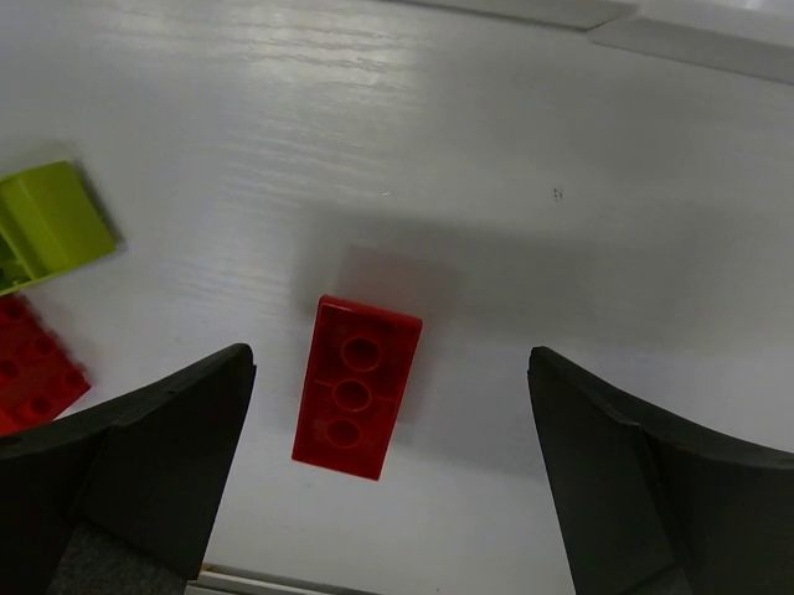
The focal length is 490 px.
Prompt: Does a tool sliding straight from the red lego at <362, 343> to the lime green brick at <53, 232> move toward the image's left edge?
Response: Yes.

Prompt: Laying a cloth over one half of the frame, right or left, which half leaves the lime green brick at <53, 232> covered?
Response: Left.

